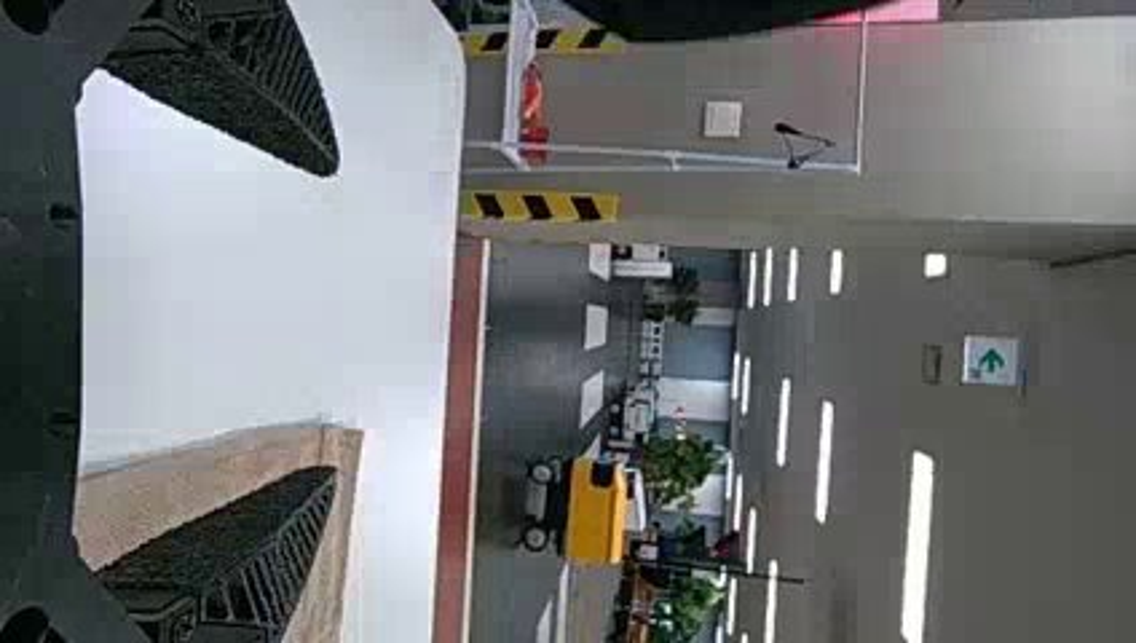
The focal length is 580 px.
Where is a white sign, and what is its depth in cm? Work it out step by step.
Location: (989, 346)
Opposite edges: (991, 338), (991, 384)
Span in the image = 384 - 338 = 46 px
Physical span ≈ 21.6 cm
Depth = focal length · physical span / span in the image = 580 · 21.6 / 46 = 272.3 cm
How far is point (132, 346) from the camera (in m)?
0.254
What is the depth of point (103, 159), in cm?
23.6
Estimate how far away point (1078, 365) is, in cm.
238.1
